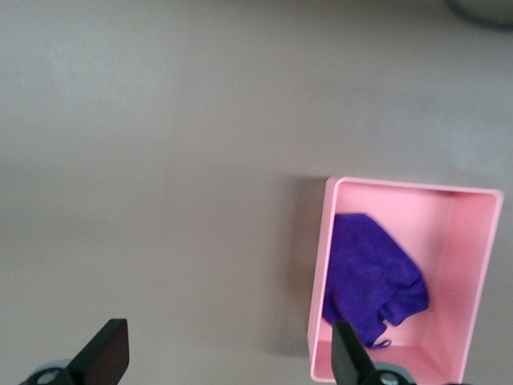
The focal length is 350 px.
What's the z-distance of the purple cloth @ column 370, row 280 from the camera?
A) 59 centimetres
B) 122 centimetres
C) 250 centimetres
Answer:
A) 59 centimetres
